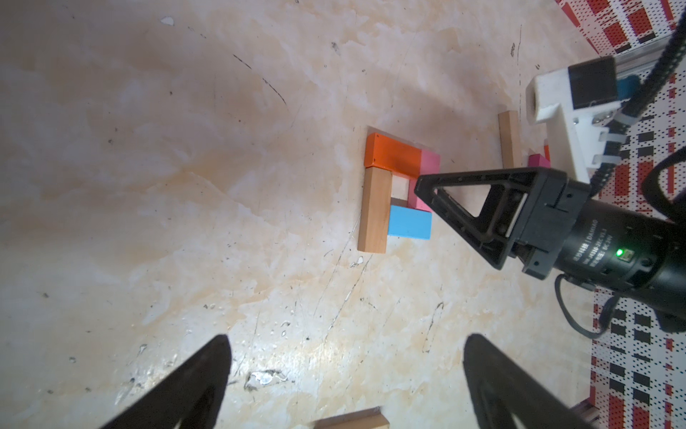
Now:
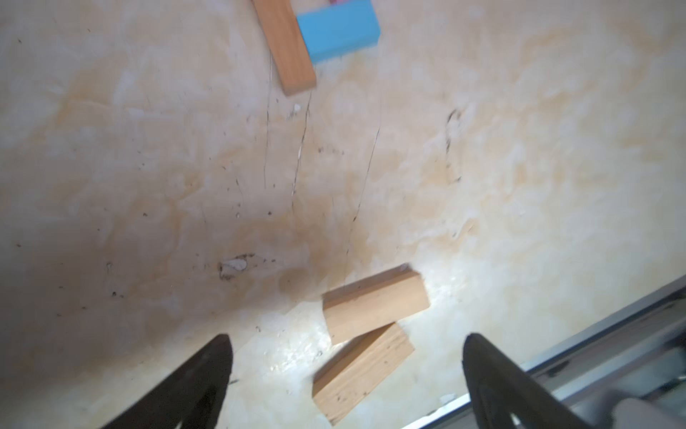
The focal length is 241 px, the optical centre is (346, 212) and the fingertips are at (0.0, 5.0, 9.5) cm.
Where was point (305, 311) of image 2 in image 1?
out of view
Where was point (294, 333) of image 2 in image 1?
out of view
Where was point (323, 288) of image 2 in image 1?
[318, 415]
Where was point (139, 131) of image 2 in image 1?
[238, 226]
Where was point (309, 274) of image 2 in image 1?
[314, 400]
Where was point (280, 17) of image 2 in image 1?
[381, 199]
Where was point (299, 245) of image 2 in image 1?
[317, 373]
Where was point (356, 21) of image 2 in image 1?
[420, 226]
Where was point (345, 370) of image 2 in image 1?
out of view
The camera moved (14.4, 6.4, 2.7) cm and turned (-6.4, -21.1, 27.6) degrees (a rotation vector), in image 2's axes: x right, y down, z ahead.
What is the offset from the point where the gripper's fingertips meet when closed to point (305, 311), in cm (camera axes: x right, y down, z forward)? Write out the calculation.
In image 1: out of view, so can't triangulate
Depth ≈ 17.9 cm
Right of the camera ≈ -3.1 cm
Down from the camera ≈ 6.9 cm
Offset = (right, down, depth) - fingertips = (-3.1, 6.9, 17.9) - (0.0, 5.0, 9.5) = (-3.1, 1.9, 8.4) cm
Between the fingers? no
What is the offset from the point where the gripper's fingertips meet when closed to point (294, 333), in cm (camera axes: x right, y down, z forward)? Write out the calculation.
In image 1: out of view, so can't triangulate
Depth ≈ 17.8 cm
Right of the camera ≈ -3.8 cm
Down from the camera ≈ 8.4 cm
Offset = (right, down, depth) - fingertips = (-3.8, 8.4, 17.8) - (0.0, 5.0, 9.5) = (-3.8, 3.4, 8.3) cm
Between the fingers? no
